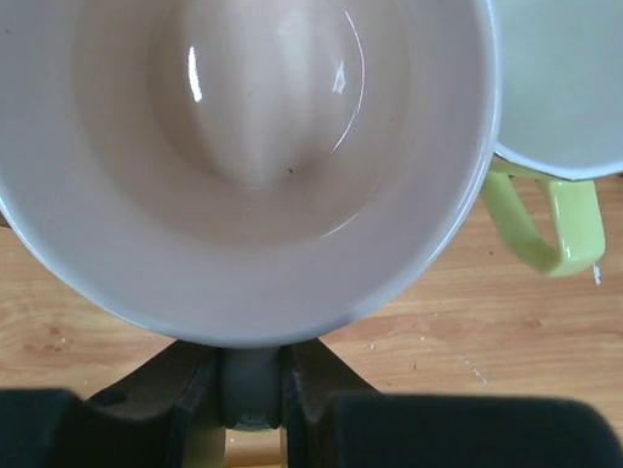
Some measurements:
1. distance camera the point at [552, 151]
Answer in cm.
15.0 cm.
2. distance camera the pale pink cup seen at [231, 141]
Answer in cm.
15.1 cm.
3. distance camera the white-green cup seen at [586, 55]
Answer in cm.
16.4 cm.
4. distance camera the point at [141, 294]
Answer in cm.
9.1 cm.
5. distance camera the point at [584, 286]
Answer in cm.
27.9 cm.
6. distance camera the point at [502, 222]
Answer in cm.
20.5 cm.
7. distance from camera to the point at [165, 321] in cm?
8.8 cm.
